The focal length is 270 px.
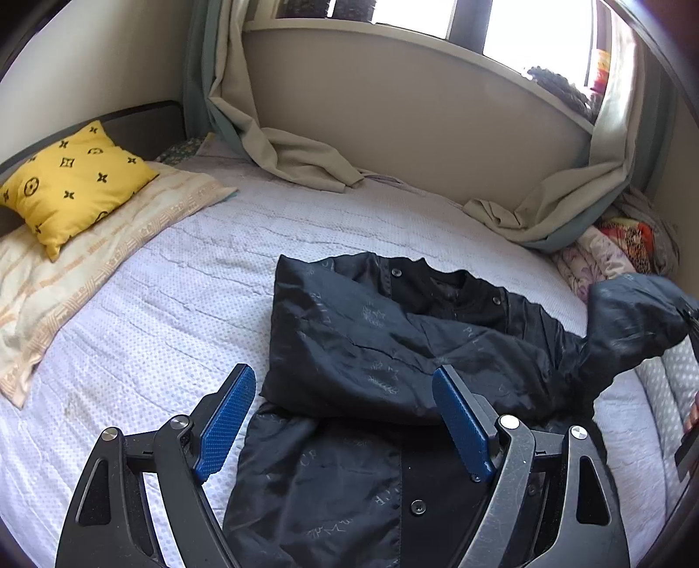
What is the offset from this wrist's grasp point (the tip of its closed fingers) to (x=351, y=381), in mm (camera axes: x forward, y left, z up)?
(102, -9, -41)

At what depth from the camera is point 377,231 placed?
1.814ft

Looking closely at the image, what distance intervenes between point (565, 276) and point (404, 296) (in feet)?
2.18

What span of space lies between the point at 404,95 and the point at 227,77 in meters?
0.55

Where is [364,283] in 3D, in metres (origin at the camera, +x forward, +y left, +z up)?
(0.382, -0.033, 0.018)

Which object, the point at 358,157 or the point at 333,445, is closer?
the point at 333,445

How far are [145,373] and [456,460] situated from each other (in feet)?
1.14

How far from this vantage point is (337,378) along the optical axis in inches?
9.08

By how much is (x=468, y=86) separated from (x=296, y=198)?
0.66m

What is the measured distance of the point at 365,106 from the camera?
69.6cm

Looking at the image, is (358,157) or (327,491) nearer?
(327,491)

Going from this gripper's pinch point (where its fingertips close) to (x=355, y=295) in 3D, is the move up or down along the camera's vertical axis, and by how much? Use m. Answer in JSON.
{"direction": "up", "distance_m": 0.036}

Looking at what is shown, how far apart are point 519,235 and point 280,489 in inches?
34.71

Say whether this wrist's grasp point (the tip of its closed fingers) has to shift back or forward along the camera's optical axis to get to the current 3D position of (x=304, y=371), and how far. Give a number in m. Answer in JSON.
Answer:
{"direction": "forward", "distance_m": 0.103}

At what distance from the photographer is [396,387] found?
237 millimetres

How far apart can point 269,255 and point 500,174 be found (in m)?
0.83

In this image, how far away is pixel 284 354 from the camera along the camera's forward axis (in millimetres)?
248

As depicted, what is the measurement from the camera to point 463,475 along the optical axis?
0.671ft

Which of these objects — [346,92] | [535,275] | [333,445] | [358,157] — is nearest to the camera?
[333,445]

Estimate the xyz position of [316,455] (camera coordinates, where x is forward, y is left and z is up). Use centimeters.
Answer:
(20.1, 2.1, -13.6)

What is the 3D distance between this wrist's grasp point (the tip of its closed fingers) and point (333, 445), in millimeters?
128

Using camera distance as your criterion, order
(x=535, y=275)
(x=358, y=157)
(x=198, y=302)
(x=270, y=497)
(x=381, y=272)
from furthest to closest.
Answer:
(x=358, y=157) → (x=535, y=275) → (x=381, y=272) → (x=198, y=302) → (x=270, y=497)

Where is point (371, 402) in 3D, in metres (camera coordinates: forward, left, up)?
(0.226, -0.027, -0.095)

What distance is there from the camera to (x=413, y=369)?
10.01 inches

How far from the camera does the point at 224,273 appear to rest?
15.70 inches

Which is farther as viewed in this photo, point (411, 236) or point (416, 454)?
point (411, 236)

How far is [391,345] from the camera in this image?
27.3 centimetres
